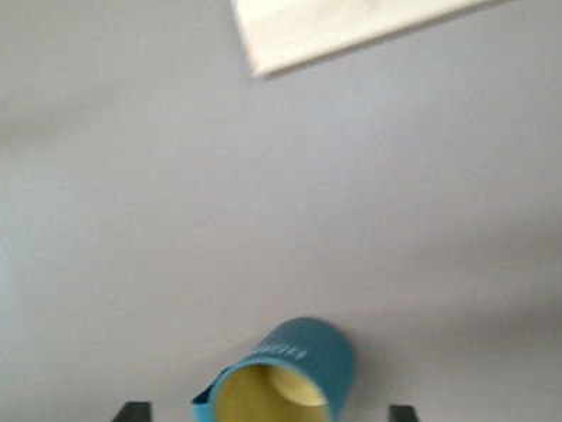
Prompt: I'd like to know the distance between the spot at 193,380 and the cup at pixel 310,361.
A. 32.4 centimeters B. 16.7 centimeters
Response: B

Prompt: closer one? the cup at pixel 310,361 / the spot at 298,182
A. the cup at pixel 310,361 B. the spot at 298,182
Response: A

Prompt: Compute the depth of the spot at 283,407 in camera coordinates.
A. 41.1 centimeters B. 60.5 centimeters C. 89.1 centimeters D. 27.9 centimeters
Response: A

